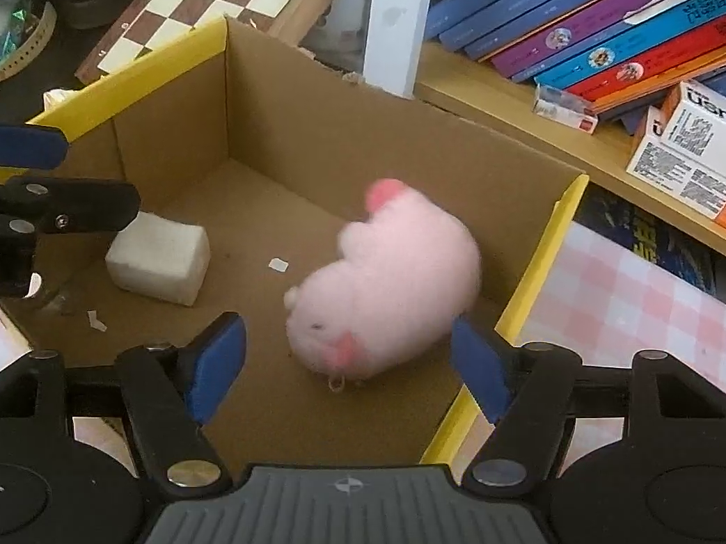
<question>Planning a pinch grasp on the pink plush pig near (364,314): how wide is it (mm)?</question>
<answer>65 millimeters.</answer>
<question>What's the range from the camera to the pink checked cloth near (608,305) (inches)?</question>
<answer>12.7 inches.</answer>
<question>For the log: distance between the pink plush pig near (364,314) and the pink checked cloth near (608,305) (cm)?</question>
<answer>19.4 centimeters.</answer>
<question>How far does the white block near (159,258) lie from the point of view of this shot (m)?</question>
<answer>0.280 meters.</answer>
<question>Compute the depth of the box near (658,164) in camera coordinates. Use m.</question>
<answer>0.344 meters.</answer>
